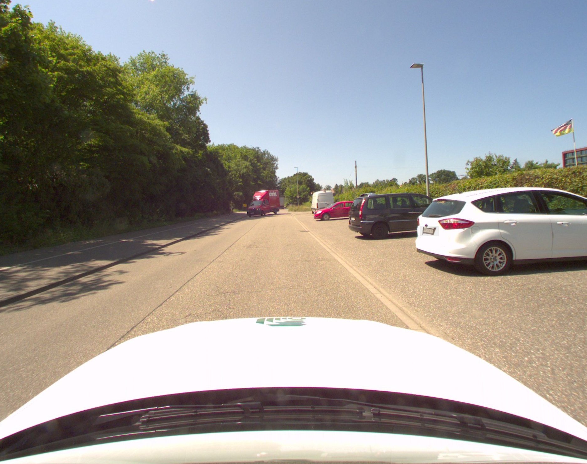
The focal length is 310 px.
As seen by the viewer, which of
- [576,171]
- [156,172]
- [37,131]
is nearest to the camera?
[576,171]

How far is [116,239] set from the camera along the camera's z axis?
1474cm

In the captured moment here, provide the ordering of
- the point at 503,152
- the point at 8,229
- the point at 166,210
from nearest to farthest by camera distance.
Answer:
1. the point at 8,229
2. the point at 503,152
3. the point at 166,210

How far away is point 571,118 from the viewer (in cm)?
1967

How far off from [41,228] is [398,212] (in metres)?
14.7

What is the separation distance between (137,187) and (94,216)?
592 centimetres

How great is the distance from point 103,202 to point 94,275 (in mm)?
12648

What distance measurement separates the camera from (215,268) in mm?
7422

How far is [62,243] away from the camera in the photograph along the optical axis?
12800mm

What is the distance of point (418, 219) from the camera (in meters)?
7.04

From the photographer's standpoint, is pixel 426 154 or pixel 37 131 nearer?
pixel 37 131

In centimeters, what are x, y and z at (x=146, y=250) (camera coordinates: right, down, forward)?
(-556, 69, 1133)

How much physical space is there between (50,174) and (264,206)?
27.8 meters

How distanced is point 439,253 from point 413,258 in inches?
62.8

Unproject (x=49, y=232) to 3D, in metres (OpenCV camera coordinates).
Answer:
(-12.25, 0.00, 14.70)

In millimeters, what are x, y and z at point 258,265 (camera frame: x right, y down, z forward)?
(-904, 801, 7727)

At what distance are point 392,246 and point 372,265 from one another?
2909mm

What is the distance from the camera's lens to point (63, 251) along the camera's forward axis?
1092 cm

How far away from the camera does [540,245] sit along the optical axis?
19.9 ft

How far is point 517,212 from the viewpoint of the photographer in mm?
6001

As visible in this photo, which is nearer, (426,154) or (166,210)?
(426,154)

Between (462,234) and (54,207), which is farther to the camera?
(54,207)

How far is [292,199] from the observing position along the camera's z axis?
75.3 metres
